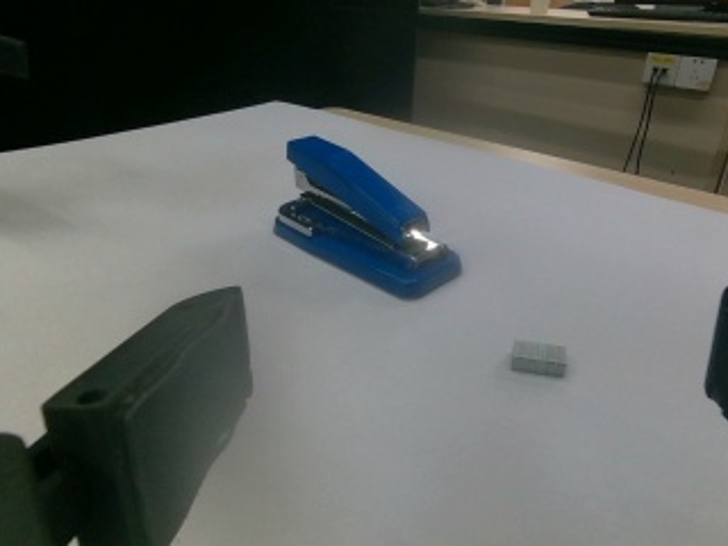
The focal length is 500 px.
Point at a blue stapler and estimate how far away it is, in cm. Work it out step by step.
Pixel: (349, 221)
Opposite edges: (344, 266), (386, 183)
Size in the image = sqrt((386 - 344)**2 + (266 - 183)**2) = 93 px
True size ~ 5.6 cm
Distance from the camera = focal length * true size / size in the image = 500 * 5.6 / 93 = 30.1 cm
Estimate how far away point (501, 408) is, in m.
0.203
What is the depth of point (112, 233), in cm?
33.3
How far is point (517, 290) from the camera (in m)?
0.279
